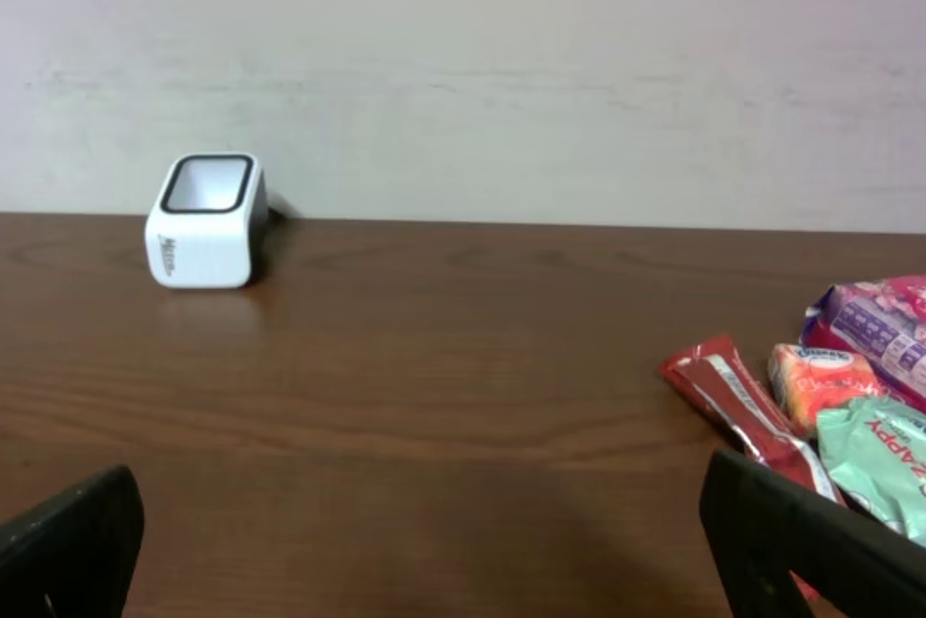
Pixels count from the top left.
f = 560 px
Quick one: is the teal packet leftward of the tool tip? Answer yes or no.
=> no
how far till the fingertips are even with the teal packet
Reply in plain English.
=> That'd be 0.144m.
